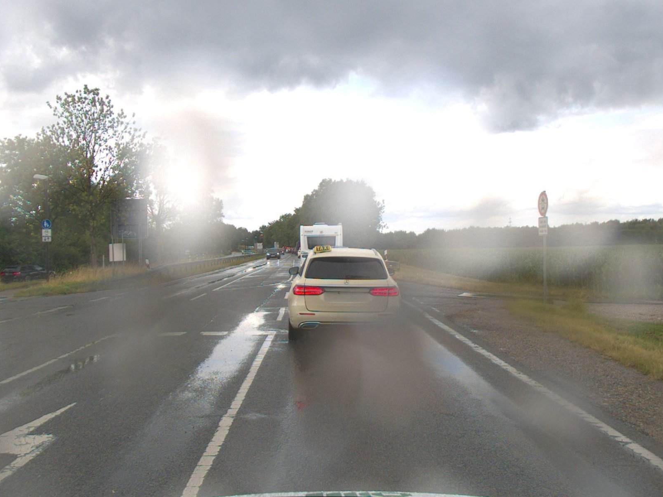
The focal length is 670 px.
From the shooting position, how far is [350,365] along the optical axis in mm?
8874

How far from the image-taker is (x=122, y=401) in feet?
22.1

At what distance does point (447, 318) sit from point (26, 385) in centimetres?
914

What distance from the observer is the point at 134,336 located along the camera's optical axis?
1203 cm

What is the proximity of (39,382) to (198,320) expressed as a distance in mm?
6121

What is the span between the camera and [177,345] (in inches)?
432

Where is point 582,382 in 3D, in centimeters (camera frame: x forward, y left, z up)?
(823, -307, -157)

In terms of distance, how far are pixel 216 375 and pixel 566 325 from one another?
827cm

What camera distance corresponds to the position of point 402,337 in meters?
10.6

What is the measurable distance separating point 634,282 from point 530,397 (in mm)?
23178

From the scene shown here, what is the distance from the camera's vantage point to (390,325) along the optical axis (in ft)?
32.8

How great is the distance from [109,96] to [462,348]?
4103 centimetres

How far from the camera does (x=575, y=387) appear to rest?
7946mm

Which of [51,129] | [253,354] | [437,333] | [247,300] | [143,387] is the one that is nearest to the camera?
[143,387]

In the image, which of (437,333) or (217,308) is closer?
(437,333)

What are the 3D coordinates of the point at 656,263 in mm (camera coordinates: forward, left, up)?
(26506, -12795, -555)

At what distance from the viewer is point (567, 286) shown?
2832 centimetres

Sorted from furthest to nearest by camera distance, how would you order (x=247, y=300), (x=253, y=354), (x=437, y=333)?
(x=247, y=300) → (x=437, y=333) → (x=253, y=354)

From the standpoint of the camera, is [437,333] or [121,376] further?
[437,333]

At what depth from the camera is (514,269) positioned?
36.0 meters

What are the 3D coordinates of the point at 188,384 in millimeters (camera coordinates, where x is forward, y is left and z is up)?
(7737, 1659, -1501)

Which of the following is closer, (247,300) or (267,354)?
(267,354)

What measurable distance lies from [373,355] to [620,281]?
20731 millimetres
